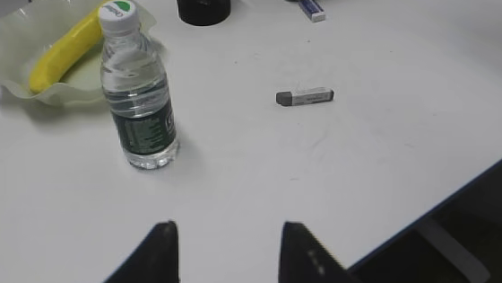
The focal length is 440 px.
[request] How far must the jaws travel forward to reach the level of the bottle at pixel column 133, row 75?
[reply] 26.2 centimeters.
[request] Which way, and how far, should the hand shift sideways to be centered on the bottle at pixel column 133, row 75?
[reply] Left: 7.6 centimeters.
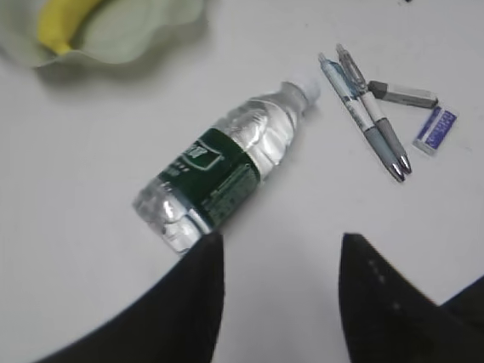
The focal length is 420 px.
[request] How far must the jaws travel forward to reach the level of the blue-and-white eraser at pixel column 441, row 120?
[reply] 27.6 centimeters.
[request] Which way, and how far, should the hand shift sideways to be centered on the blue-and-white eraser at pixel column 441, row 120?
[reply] Right: 15.2 centimeters.
